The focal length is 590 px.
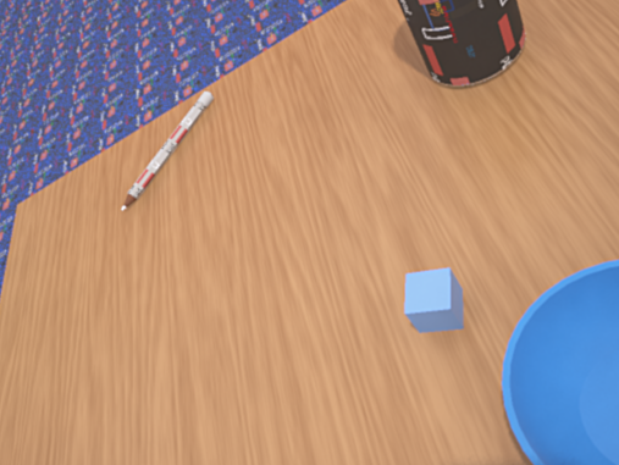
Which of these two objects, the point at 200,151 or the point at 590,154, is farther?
the point at 200,151

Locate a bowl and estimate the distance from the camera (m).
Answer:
(602, 391), 0.258 m

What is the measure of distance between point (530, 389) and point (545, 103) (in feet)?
0.613

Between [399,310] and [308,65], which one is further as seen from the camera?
[308,65]

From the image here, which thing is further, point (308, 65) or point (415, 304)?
point (308, 65)

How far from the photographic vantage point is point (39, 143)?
2.291 metres

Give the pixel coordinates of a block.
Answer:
(434, 300)

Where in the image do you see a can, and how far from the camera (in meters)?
(458, 10), 0.350 meters

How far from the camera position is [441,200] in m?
0.359

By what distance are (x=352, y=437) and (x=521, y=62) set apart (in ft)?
0.848

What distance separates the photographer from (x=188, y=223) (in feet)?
1.512

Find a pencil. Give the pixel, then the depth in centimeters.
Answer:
[169,148], 52.0 centimeters

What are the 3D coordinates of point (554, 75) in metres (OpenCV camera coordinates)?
(0.150, -0.097, 0.371)

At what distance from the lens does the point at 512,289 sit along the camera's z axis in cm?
30.7

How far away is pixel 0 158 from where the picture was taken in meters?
2.394

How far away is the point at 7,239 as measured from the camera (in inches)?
78.50

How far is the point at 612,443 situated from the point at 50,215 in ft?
1.665

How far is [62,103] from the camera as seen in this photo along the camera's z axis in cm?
239.4

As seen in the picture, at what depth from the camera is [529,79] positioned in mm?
379

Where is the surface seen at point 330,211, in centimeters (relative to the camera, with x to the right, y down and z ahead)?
(1.4, -1.4, 39.7)

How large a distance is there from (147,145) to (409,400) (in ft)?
1.204
